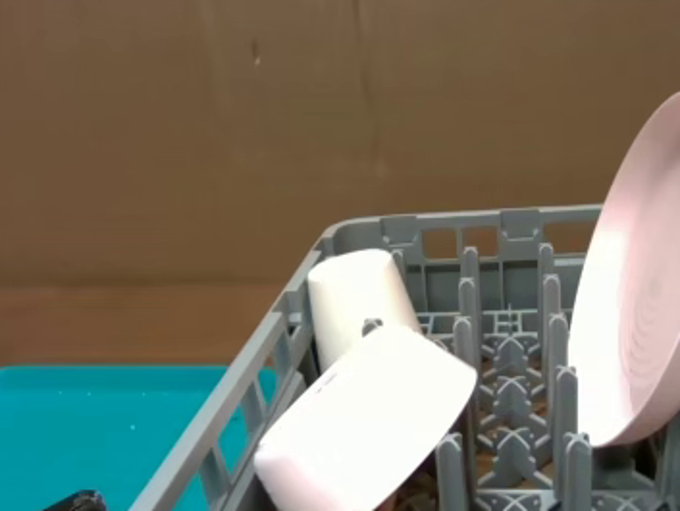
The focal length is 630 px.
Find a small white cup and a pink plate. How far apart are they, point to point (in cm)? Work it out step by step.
Small white cup: at (357, 288), depth ≈ 38.1 cm
Pink plate: at (669, 243), depth ≈ 34.2 cm
Gap in the image plane ≈ 17.6 cm
Depth gap = 38.1 - 34.2 = 3.9 cm
Total distance = √(gap in the image plane² + depth gap²) = √(17.6² + 3.9²) = 18.0 cm
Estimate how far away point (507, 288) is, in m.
0.502
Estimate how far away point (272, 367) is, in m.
0.375
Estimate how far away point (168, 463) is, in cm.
24.8
